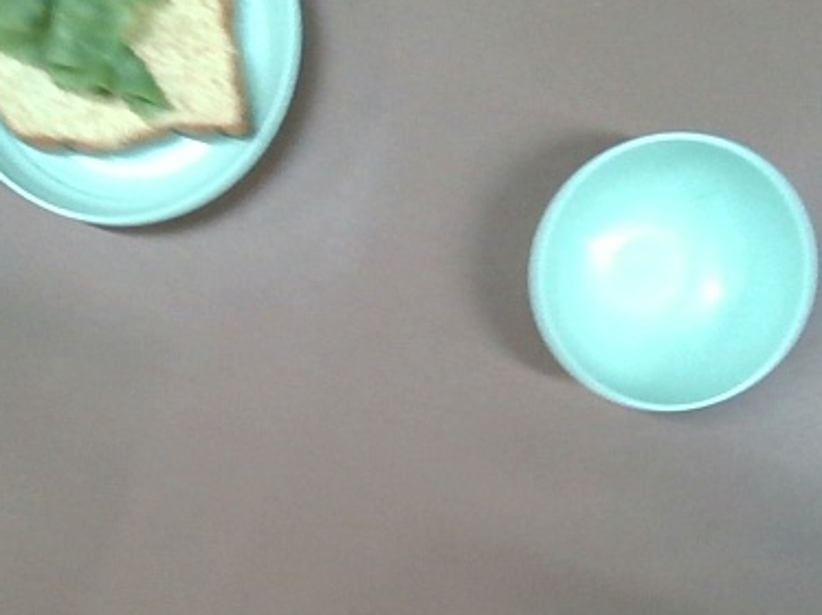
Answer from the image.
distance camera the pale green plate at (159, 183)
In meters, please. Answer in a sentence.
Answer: Relative to the camera, the pale green plate at (159, 183) sits at a depth of 0.474 m.
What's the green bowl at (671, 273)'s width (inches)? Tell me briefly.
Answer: The green bowl at (671, 273) has a width of 5.5 in.
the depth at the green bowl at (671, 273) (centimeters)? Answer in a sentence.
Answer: The distance from the camera to the green bowl at (671, 273) is 45.9 cm.
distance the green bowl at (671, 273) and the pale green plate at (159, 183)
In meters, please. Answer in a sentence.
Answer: The pale green plate at (159, 183) lies at a distance from the green bowl at (671, 273) of about 0.286 m.
